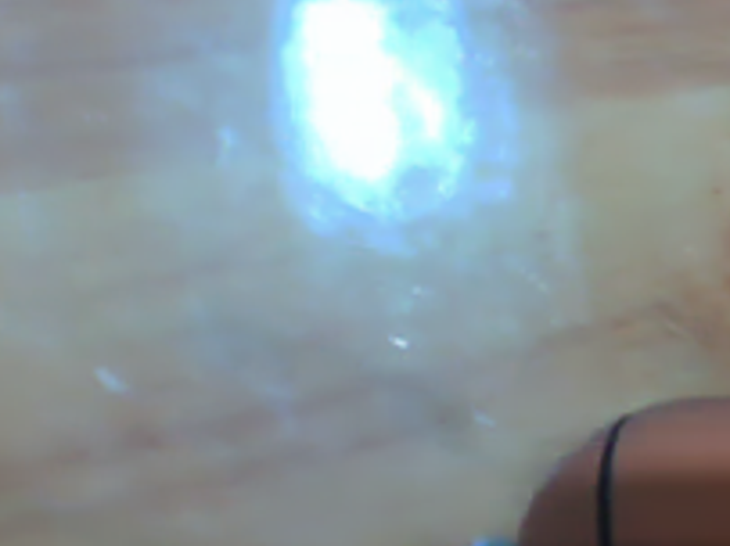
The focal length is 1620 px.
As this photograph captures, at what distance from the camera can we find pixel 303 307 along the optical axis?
494 mm

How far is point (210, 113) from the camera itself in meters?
0.494

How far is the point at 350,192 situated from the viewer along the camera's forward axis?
1.616 ft

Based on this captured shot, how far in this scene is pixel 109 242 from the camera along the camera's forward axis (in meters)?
0.496

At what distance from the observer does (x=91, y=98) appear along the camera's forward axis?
0.496 meters

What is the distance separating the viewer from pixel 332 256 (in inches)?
19.41

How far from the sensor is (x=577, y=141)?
48.9 centimetres

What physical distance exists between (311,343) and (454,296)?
0.150 feet

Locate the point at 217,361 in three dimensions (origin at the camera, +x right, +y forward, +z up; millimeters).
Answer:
(-44, 495, -26)

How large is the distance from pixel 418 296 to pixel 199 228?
0.228ft

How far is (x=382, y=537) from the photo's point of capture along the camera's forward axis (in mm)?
493

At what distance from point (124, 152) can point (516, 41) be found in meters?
0.124

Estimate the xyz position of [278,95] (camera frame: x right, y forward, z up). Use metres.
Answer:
(-0.026, 0.493, 0.054)

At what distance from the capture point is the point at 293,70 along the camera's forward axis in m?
0.493

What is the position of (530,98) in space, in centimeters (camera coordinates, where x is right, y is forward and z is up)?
(5.0, 49.0, 5.3)

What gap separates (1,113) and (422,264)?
0.135 m

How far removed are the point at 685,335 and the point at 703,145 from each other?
58mm
